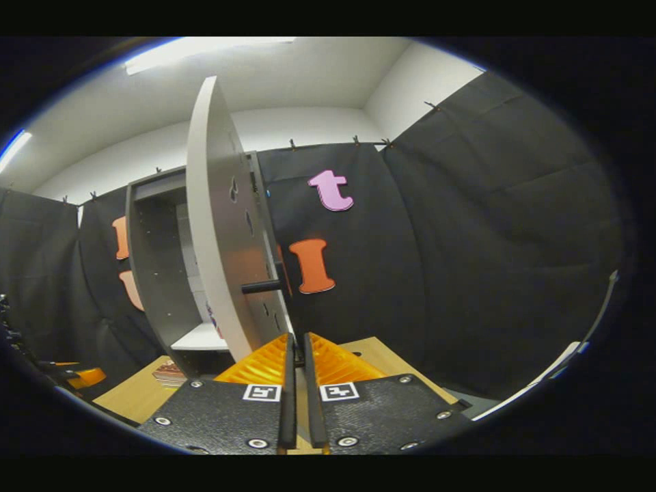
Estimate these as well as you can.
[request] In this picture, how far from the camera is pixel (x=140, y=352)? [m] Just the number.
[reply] 0.51
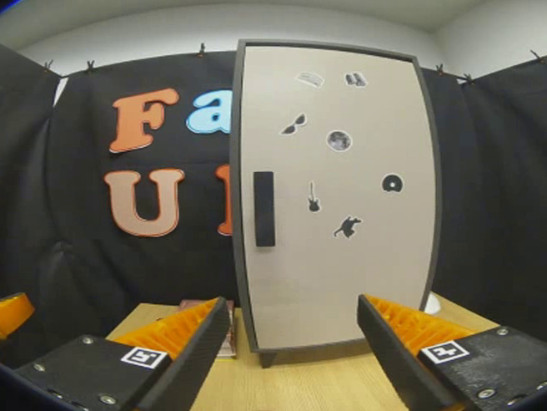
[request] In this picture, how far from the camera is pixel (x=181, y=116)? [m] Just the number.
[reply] 0.87
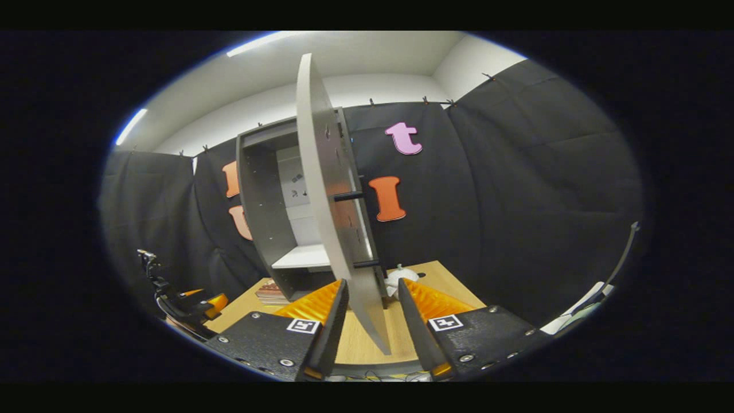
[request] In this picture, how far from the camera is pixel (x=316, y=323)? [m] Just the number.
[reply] 0.07
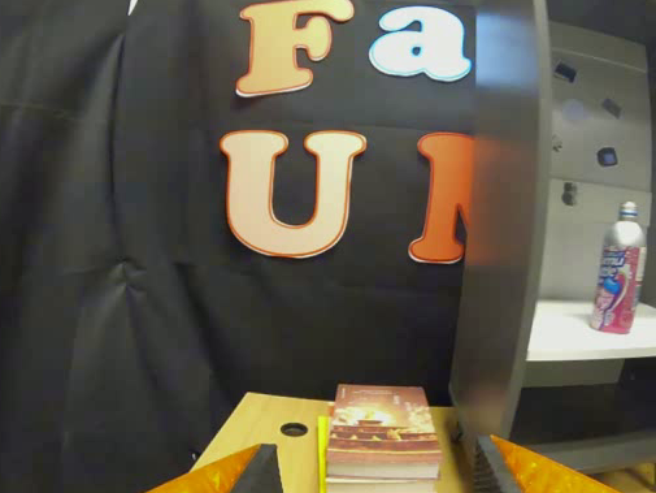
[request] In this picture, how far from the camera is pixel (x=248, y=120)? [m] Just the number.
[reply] 0.95
